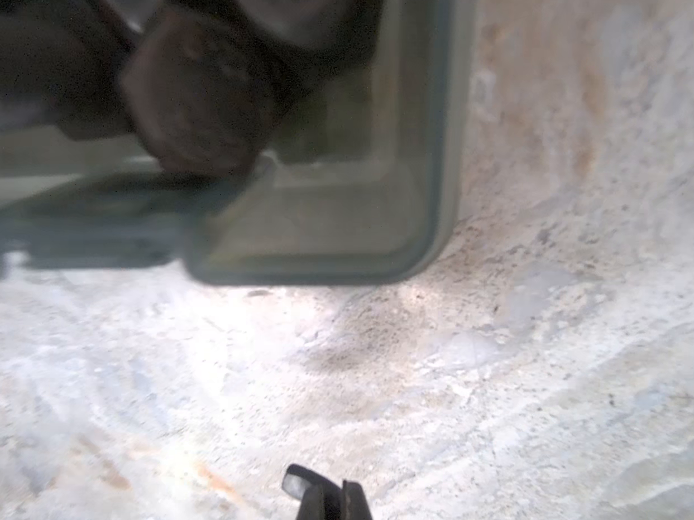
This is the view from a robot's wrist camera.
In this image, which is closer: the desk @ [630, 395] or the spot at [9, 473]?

desk @ [630, 395]

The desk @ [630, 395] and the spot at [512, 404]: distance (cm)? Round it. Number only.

4

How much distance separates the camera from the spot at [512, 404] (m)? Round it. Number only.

0.12

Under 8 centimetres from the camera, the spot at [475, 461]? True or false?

False

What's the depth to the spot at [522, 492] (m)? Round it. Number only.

0.14

